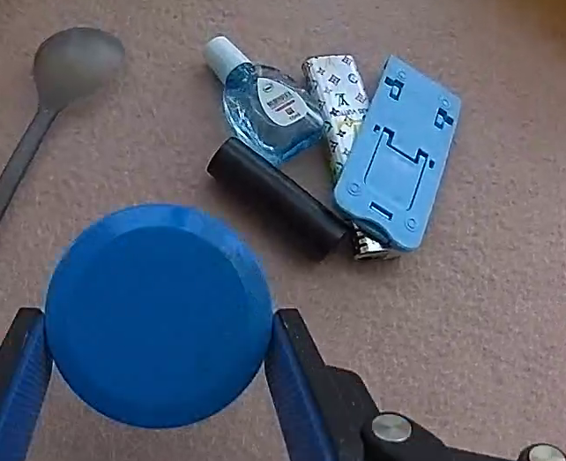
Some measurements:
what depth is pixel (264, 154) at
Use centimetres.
I'd say 19.3 centimeters.
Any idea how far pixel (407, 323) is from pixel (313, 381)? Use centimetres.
That's roughly 10.5 centimeters.
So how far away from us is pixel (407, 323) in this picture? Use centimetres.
Roughly 19.4 centimeters from the viewpoint.
